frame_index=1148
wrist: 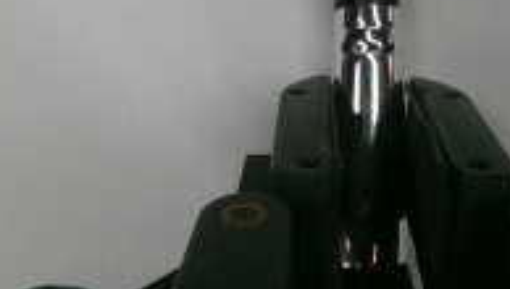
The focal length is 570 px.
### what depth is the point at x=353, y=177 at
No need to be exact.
Approximately 9 centimeters

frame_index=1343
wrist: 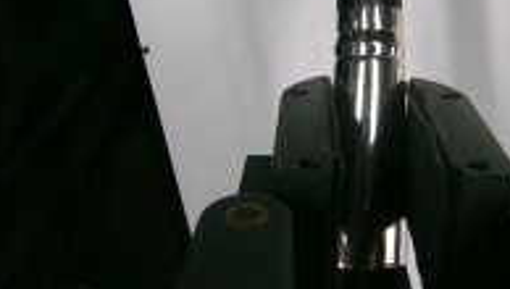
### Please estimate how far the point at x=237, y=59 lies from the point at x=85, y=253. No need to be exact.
Approximately 19 centimeters

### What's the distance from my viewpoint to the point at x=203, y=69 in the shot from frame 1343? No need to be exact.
Approximately 20 centimeters

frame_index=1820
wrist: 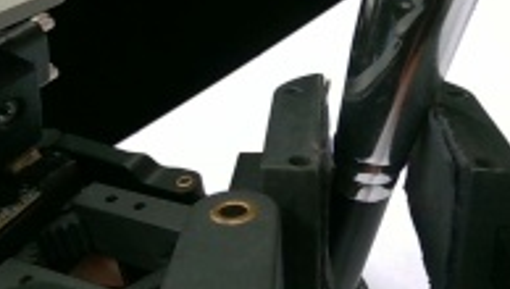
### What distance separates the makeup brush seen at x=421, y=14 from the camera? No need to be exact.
Approximately 7 centimeters

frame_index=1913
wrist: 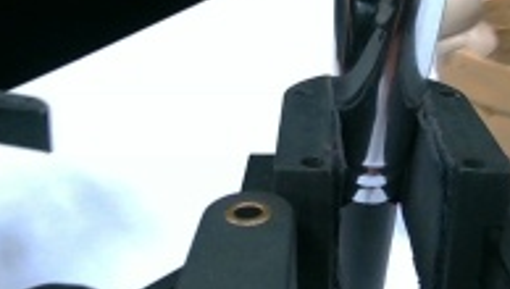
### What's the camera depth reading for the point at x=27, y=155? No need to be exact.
Approximately 39 centimeters

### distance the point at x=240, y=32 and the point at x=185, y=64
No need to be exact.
Approximately 6 centimeters

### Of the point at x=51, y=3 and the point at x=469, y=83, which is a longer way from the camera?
The point at x=51, y=3

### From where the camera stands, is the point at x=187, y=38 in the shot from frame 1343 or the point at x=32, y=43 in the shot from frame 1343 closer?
The point at x=187, y=38 in the shot from frame 1343

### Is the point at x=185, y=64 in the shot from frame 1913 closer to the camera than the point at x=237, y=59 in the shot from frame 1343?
Nope

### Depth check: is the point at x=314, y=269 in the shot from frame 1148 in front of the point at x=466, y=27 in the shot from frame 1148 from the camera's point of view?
Yep

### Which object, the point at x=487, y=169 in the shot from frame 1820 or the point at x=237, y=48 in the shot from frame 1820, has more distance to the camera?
The point at x=237, y=48 in the shot from frame 1820

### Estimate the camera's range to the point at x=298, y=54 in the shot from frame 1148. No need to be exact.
Approximately 11 centimeters

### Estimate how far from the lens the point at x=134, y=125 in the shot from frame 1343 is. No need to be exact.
Approximately 32 centimeters

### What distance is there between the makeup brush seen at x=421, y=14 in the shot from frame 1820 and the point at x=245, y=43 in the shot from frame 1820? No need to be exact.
Approximately 114 centimeters

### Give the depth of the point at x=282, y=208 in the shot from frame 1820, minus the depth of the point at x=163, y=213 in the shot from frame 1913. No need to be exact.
-23 centimeters

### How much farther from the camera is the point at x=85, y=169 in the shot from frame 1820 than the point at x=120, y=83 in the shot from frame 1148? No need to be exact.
6 centimeters

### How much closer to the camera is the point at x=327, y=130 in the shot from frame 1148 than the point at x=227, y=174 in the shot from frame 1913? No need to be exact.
24 centimeters

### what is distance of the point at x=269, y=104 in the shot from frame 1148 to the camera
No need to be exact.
Approximately 11 centimeters

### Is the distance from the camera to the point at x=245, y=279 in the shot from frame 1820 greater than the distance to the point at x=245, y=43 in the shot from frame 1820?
Nope

